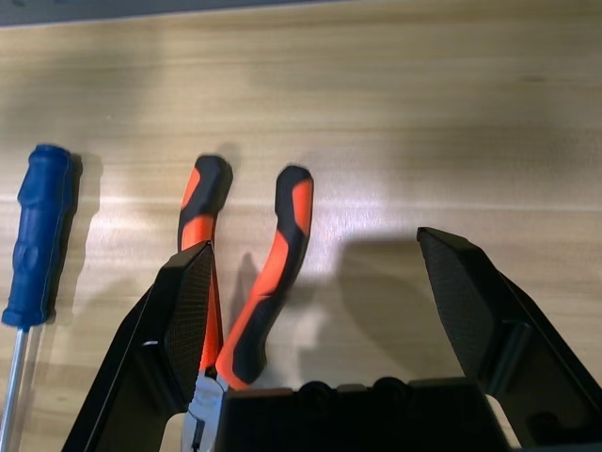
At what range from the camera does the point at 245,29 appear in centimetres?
19.6

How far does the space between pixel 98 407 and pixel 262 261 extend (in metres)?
0.124

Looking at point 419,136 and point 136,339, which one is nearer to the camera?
point 136,339

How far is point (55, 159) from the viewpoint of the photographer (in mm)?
196

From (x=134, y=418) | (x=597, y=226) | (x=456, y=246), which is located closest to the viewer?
(x=134, y=418)

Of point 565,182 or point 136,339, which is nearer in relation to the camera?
point 136,339

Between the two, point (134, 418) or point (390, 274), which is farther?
point (390, 274)

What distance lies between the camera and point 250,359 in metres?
0.175

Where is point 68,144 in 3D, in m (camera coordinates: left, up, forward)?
(0.130, 0.046, 0.208)

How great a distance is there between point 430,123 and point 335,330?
0.112m

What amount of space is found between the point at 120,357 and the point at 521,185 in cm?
17.6

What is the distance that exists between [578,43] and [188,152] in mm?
197

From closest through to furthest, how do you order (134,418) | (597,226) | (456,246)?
(134,418)
(456,246)
(597,226)

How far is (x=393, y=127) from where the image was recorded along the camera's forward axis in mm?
183

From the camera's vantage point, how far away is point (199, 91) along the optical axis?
19.8 cm

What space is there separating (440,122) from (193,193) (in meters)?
0.127

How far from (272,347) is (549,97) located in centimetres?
17.9

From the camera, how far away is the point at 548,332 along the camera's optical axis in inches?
2.94

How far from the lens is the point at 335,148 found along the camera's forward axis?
7.35 inches

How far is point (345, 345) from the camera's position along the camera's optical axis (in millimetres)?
182

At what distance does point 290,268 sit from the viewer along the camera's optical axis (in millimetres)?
180

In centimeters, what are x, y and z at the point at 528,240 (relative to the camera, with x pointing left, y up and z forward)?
(-10.7, -0.7, 16.8)

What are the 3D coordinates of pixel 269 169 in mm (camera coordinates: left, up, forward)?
(14, 29, 191)
